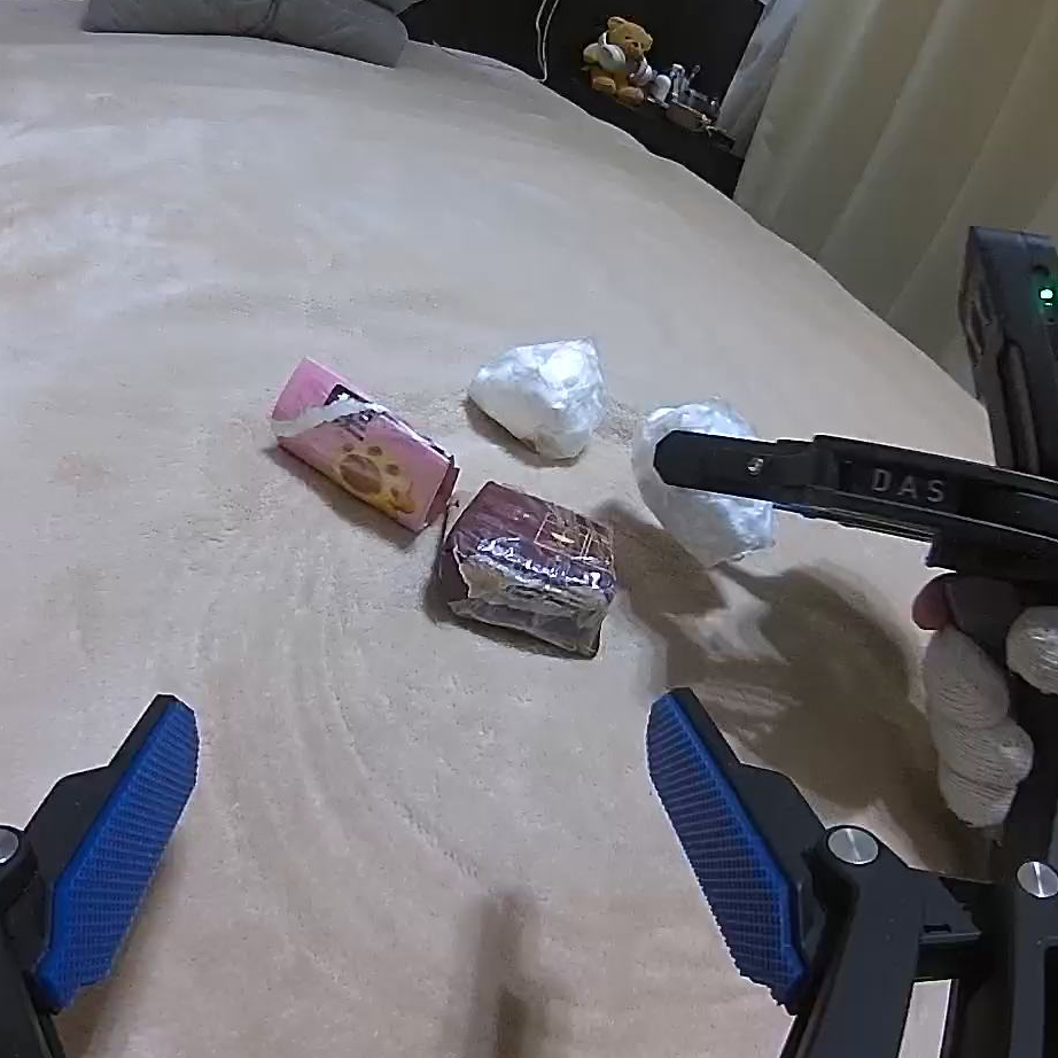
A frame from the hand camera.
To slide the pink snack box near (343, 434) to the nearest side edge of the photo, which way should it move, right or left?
left

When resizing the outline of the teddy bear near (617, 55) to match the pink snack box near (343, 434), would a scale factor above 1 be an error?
yes

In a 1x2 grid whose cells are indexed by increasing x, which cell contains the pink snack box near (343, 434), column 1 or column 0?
column 0

